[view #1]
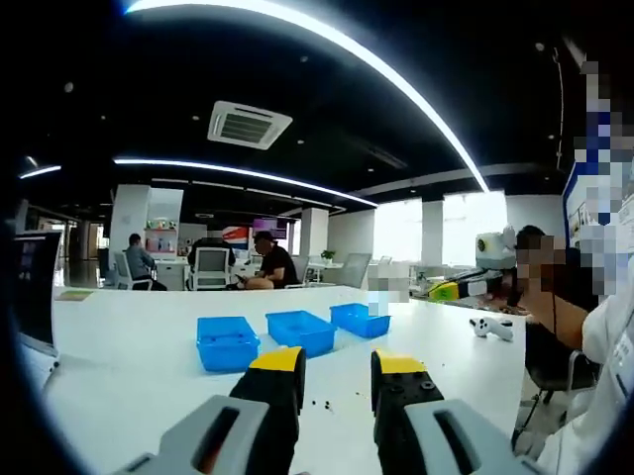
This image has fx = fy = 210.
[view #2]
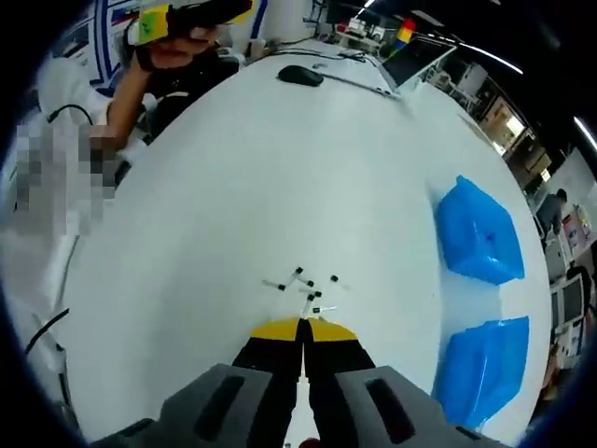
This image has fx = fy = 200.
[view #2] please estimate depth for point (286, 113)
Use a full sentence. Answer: The distance from the camera to point (286, 113) is 28 cm.
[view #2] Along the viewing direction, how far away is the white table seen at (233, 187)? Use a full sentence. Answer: The camera sees the white table seen at (233, 187) at a depth of 19 cm.
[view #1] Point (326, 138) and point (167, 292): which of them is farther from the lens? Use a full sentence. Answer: As for point (326, 138) and point (167, 292), the farther away is point (326, 138).
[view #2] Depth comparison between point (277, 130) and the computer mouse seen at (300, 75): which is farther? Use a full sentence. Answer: Of the two, point (277, 130) and the computer mouse seen at (300, 75), the farther is the computer mouse seen at (300, 75).
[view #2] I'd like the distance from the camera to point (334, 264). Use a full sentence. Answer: The distance from the camera to point (334, 264) comes out to 17 cm.
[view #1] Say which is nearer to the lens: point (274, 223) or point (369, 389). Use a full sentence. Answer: Of point (369, 389) and point (274, 223), the one nearer the lens is point (369, 389).
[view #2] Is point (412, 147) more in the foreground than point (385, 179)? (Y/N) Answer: N
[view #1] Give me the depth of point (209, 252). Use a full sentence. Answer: The image puts point (209, 252) at a depth of 224 cm.
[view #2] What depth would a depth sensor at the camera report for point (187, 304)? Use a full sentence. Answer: The depth of point (187, 304) is 13 cm.
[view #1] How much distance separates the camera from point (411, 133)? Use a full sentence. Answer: From the look of it, point (411, 133) is 247 cm from the camera.
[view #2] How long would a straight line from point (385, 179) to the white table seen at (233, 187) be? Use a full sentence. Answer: Point (385, 179) and the white table seen at (233, 187) are 18 cm apart.
